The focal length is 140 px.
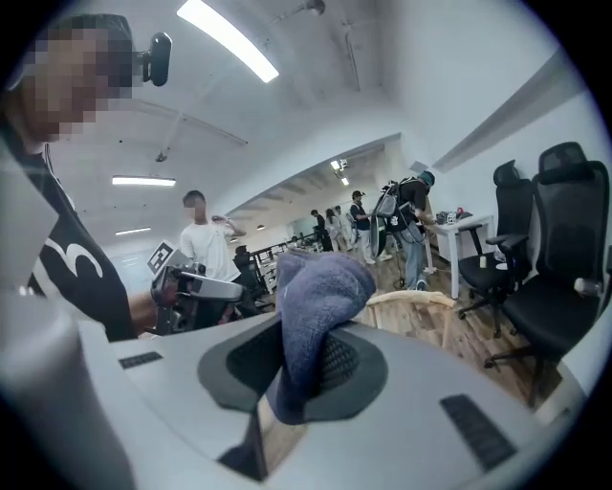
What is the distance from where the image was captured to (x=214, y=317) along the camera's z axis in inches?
7.82

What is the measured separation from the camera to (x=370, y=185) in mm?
4374

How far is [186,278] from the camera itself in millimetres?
186

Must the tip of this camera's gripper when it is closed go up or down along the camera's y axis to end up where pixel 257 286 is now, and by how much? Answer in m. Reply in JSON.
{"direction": "down", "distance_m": 0.628}

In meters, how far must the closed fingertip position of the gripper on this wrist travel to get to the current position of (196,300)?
0.164

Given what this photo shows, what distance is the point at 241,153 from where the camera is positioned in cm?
275.4

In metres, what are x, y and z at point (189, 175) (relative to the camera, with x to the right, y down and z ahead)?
(-2.740, -1.753, 2.939)

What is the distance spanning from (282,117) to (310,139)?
0.829m

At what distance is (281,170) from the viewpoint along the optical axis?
2488mm

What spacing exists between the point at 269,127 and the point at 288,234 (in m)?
3.005

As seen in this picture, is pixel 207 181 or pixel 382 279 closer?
pixel 382 279

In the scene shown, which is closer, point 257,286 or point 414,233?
point 414,233

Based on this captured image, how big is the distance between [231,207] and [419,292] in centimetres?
352.2

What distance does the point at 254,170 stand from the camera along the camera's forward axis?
2717 mm

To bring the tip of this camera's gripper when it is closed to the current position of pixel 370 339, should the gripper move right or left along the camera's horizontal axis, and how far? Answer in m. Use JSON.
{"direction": "right", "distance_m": 0.045}

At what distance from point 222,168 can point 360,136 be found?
303.9 cm

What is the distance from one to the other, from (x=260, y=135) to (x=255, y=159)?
52.3 centimetres

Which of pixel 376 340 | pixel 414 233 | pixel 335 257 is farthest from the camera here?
pixel 414 233

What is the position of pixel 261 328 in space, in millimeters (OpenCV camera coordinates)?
(-22, 50, 77)

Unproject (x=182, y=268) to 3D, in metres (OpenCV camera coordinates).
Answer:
(-0.192, 0.038, 0.200)

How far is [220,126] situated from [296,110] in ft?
4.739

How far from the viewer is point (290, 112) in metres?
2.188

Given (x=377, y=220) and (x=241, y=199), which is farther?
(x=241, y=199)

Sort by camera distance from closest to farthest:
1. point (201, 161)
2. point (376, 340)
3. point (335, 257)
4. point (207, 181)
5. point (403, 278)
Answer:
point (376, 340)
point (335, 257)
point (403, 278)
point (201, 161)
point (207, 181)

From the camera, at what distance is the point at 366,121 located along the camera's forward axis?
5.804 ft

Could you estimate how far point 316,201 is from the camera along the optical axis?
4.653 metres

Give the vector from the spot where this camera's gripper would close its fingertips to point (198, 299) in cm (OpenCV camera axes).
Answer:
(-13.9, 2.6, 7.3)
